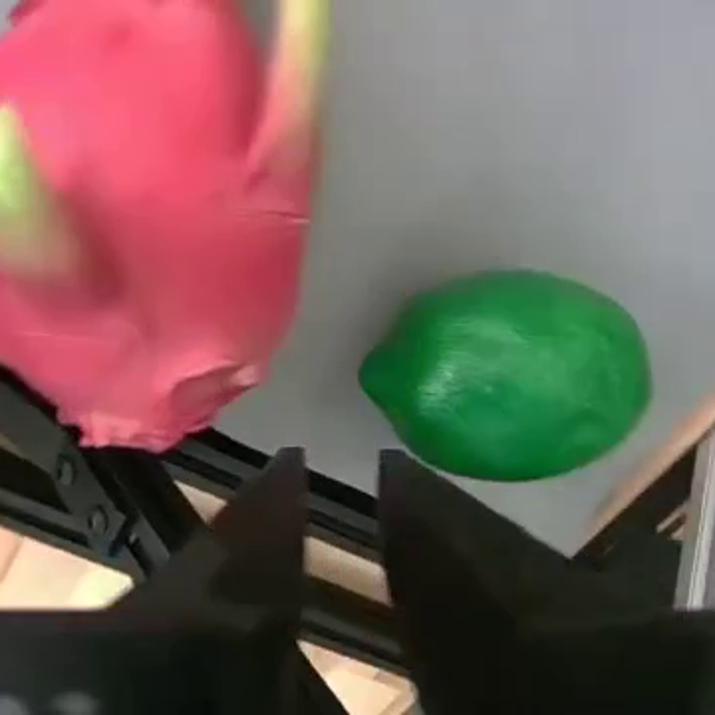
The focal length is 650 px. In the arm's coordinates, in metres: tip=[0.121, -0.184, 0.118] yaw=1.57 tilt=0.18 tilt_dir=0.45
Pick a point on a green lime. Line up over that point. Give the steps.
Green lime: at (505, 374)
Spot straight below the gripper: (288, 251)
Error right in the picture ≈ 0.054 m
Error up in the picture ≈ -0.017 m
Picture right, in the arm's axes = (cos(yaw), sin(yaw)) = (cos(1.57), sin(1.57)) = (0.001, 1.000)
Picture up, in the arm's axes = (-sin(yaw), cos(yaw)) = (-1.000, 0.001)
Move = error right × picture right + error up × picture up = 0.054 × (0.001, 1.000) + (-0.017) × (-1.000, 0.001) = (0.017, 0.054) m
Goal = tip + move = (0.121, -0.184) + (0.017, 0.054) = (0.138, -0.130) m
Distance to move = √(0.017² + 0.054²) = 0.057 m
Lined up to begin with (within 0.02 m)? 0.057 ≥ 0.02, so no
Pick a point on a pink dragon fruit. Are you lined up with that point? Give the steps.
Pink dragon fruit: at (130, 219)
Spot straight below the gripper: (288, 251)
Error right in the picture ≈ -0.037 m
Error up in the picture ≈ 0.033 m
Picture right, in the arm's axes = (cos(yaw), sin(yaw)) = (cos(1.57), sin(1.57)) = (0.001, 1.000)
Picture up, in the arm's axes = (-sin(yaw), cos(yaw)) = (-1.000, 0.001)
Move = error right × picture right + error up × picture up = -0.037 × (0.001, 1.000) + 0.033 × (-1.000, 0.001) = (-0.033, -0.037) m
Goal = tip + move = (0.121, -0.184) + (-0.033, -0.037) = (0.088, -0.221) m
Distance to move = √((-0.033)² + (-0.037)²) = 0.050 m
Lined up (within 0.02 m)? 0.050 ≥ 0.02, so no
